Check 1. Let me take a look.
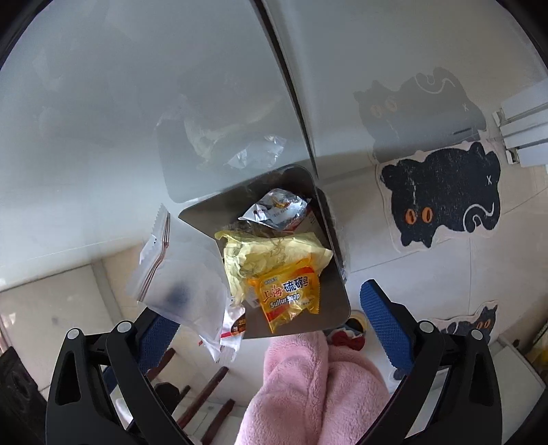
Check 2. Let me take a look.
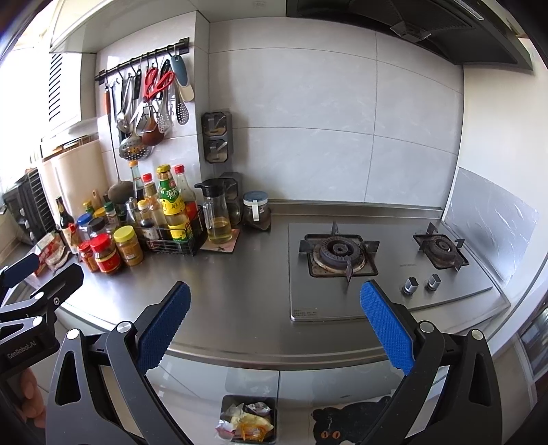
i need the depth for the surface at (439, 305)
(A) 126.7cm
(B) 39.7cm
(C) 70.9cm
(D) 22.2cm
B
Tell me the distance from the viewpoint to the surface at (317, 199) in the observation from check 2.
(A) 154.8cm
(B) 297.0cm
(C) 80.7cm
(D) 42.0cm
C
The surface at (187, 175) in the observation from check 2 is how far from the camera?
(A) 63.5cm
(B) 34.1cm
A
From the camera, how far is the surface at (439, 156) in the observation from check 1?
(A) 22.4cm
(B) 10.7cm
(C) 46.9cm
C
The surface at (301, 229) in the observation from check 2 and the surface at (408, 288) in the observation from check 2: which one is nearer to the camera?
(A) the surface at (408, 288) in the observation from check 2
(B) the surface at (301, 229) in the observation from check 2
A
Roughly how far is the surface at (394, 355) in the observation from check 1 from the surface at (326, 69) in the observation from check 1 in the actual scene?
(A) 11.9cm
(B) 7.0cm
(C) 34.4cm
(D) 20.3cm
A
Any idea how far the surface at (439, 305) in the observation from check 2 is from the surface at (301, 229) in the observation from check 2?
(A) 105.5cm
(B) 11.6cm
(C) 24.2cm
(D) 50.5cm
D
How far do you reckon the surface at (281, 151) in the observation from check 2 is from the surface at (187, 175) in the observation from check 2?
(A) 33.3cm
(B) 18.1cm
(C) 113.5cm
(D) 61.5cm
A
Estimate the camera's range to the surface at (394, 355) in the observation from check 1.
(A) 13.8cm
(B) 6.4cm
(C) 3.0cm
B
